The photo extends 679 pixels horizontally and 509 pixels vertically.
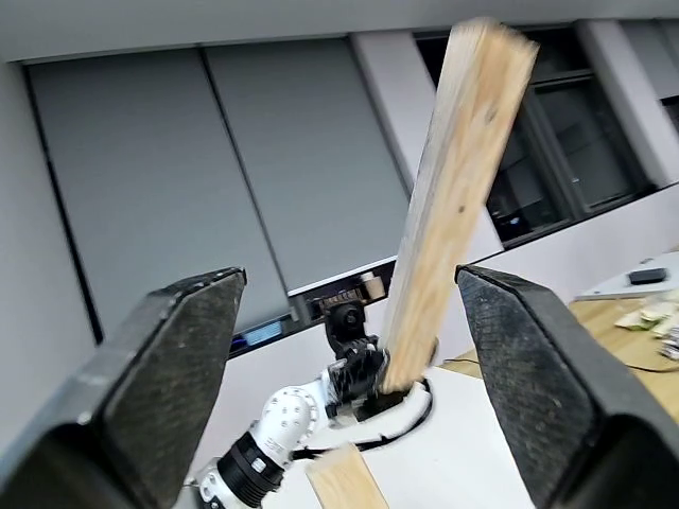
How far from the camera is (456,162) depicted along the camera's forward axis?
0.171 m

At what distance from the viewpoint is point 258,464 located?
0.321 meters

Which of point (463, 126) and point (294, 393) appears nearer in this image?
point (463, 126)

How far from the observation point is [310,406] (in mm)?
324

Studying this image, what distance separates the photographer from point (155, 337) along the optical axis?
0.061 m

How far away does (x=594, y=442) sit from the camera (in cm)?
5.0

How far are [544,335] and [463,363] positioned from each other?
107.4cm

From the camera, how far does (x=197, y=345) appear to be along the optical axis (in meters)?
0.073

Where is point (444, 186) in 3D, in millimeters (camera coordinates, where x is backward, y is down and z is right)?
(-175, -44, 54)

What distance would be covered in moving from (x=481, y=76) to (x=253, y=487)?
385 millimetres

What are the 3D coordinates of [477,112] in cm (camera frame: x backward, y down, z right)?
(-16.3, -7.7, 6.7)

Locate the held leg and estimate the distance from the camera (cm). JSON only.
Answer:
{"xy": [457, 202], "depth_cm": 18.0}

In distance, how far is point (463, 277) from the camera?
0.100 metres

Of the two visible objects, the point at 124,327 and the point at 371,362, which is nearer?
the point at 124,327

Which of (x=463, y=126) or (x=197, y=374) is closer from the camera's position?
(x=197, y=374)

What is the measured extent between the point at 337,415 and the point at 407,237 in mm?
180

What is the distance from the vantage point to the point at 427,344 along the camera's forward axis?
0.701 ft
